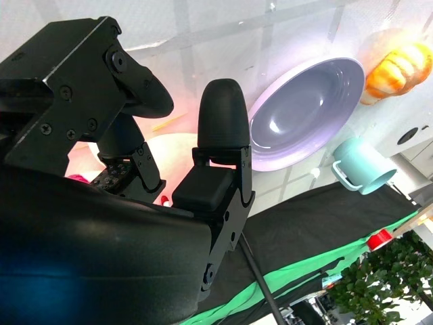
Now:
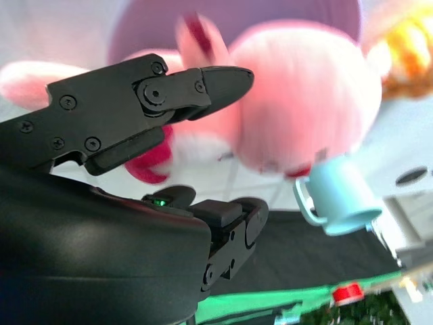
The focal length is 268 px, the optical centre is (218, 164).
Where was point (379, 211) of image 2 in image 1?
[395, 170]
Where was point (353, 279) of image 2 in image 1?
[381, 227]
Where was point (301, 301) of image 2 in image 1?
[343, 257]
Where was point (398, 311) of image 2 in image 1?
[423, 250]
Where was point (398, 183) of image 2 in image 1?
[399, 144]
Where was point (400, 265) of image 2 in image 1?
[415, 205]
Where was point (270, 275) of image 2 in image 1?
[315, 242]
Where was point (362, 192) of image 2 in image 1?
[380, 161]
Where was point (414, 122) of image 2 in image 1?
[402, 103]
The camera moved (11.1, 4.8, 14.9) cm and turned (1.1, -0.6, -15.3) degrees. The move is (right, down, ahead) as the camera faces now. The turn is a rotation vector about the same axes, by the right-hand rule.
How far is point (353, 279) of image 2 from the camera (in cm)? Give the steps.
Match in image 1: (381, 227)
Lens distortion: small
With the camera's turn undone = (381, 227) rotated by (-1.1, 0.6, 15.3) degrees = (362, 275)
Parallax in x = 362 - 353 = 9 px, too small to triangulate
Depth by eye ≈ 82.5 cm
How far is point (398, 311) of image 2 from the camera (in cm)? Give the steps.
Match in image 1: (423, 250)
Lens distortion: small
With the camera's turn undone = (423, 250) rotated by (-1.1, 0.6, 15.3) degrees = (398, 309)
Parallax in y = 309 - 311 = -2 px, too small to triangulate
Depth by eye ≈ 367.5 cm
